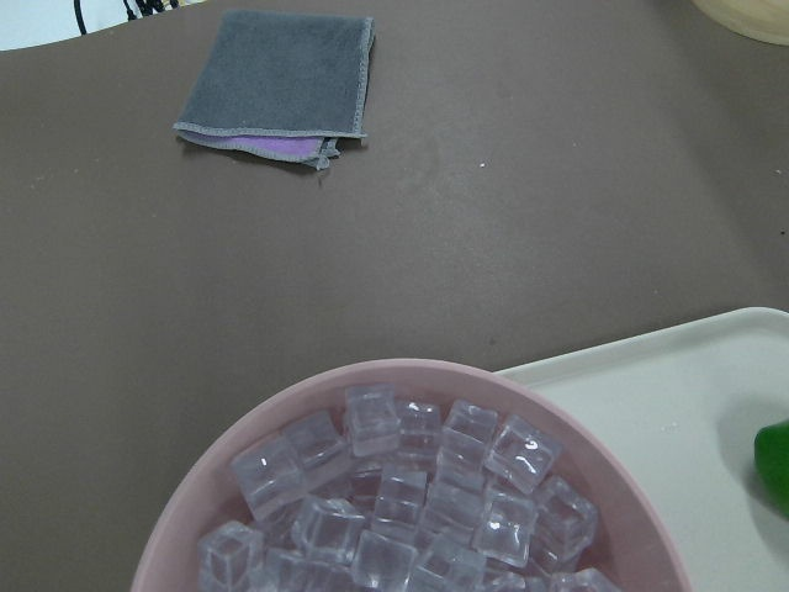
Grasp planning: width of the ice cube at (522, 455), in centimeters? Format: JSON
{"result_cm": 2.5}
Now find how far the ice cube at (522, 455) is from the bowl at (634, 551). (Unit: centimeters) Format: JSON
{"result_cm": 5.3}
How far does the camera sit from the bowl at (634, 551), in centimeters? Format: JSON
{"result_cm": 21.6}
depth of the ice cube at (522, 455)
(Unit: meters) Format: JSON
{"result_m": 0.237}
